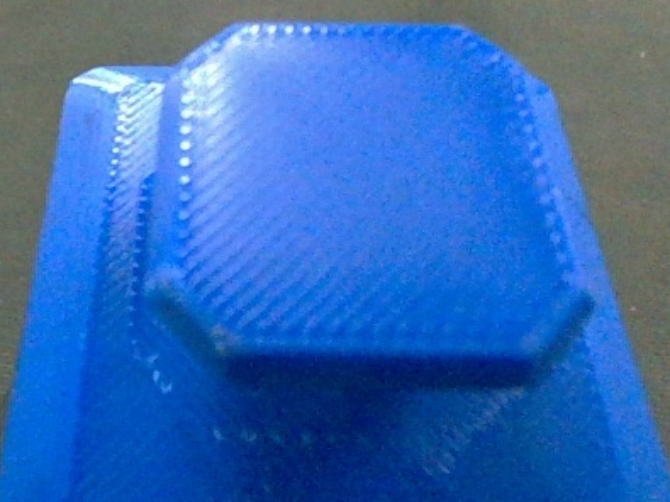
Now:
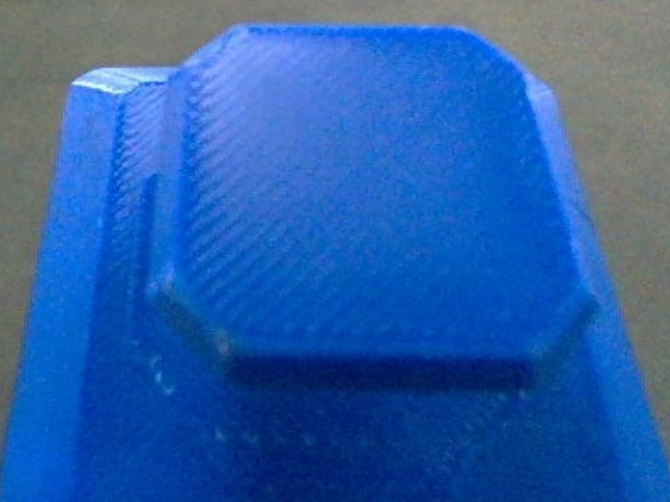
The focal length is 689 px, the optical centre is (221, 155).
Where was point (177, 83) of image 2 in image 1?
moved
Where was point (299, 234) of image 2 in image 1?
moved
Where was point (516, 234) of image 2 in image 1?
on the gripper
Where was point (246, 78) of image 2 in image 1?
moved
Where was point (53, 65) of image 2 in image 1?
[151, 33]
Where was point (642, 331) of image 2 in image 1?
out of view
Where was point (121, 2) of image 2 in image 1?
out of view
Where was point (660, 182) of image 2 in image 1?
out of view
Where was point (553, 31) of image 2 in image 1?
out of view
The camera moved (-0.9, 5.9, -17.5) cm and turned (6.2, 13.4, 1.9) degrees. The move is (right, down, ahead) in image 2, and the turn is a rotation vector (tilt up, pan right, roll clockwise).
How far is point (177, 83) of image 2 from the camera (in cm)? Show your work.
Same point in image 1: it moved, so can't triangulate
Depth: about 8.2 cm
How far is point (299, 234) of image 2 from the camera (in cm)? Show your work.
Same point in image 1: it moved, so can't triangulate
Depth: about 6.9 cm
